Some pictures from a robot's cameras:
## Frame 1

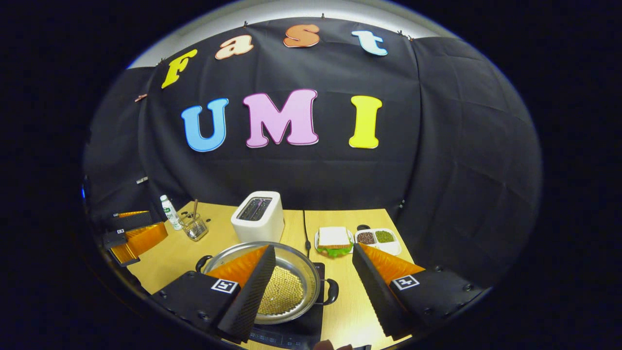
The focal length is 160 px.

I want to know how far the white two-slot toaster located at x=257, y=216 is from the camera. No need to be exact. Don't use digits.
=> forty-five centimetres
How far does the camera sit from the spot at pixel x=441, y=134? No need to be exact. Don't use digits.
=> sixty centimetres
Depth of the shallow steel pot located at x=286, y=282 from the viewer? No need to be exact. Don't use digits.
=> thirty centimetres
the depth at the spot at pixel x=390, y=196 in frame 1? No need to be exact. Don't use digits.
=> eighty-eight centimetres
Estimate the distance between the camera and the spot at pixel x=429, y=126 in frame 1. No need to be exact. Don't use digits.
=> sixty-six centimetres
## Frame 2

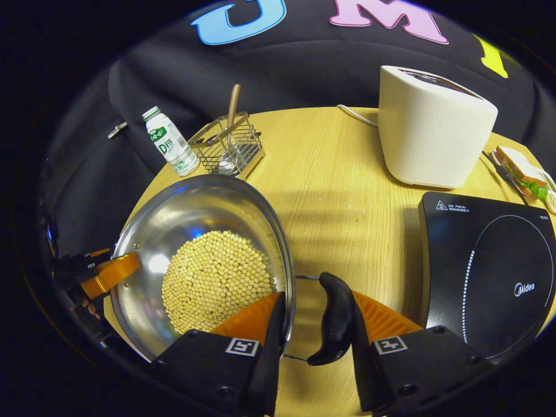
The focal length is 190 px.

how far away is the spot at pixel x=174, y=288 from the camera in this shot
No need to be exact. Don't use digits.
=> twenty centimetres
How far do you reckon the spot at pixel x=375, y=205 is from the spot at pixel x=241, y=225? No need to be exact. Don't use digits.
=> seventeen centimetres
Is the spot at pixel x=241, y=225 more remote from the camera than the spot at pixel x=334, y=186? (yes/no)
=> no
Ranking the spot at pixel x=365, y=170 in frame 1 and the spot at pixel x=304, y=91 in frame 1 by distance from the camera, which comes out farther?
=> the spot at pixel x=365, y=170 in frame 1
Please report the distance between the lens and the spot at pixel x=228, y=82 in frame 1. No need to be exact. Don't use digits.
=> fifty-eight centimetres
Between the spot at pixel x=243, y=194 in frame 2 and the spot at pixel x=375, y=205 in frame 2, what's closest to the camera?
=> the spot at pixel x=243, y=194 in frame 2
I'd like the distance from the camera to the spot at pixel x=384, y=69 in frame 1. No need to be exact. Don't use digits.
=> fifty-eight centimetres
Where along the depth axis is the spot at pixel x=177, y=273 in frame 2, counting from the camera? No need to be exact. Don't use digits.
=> twenty-one centimetres
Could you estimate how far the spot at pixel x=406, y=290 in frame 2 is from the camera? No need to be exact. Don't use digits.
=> fourteen centimetres
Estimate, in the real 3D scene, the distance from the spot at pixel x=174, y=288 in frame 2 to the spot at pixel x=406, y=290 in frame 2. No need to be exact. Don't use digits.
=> twenty-eight centimetres
